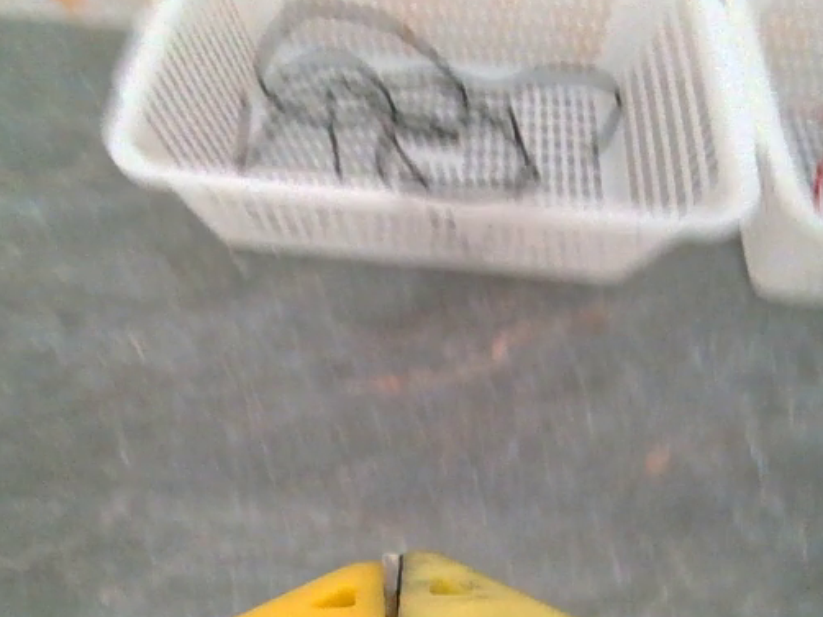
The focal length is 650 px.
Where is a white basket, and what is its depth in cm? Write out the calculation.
Location: (674, 178)
Opposite edges: (109, 118), (748, 118)
Span in the image = 748 - 109 = 639 px
Actual span ~ 35.2 cm
Distance = focal length * actual span / span in the image = 650 * 35.2 / 639 = 35.8 cm
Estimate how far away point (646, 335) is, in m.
0.413
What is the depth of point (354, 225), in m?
0.372
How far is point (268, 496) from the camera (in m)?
0.356
